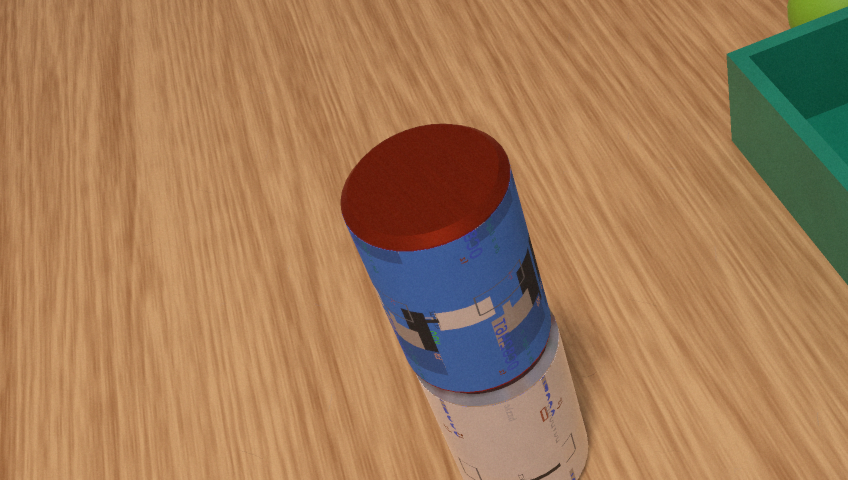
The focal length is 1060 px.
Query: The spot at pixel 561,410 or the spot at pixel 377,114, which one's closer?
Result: the spot at pixel 561,410
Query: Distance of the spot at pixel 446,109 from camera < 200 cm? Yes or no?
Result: yes
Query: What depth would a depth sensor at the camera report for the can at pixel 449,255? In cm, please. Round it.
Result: 42 cm
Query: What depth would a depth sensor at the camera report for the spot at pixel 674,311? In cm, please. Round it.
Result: 64 cm
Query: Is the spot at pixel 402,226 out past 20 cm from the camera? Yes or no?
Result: yes
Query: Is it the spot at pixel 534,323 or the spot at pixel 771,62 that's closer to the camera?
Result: the spot at pixel 534,323
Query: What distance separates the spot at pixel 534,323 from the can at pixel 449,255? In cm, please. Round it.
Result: 8 cm
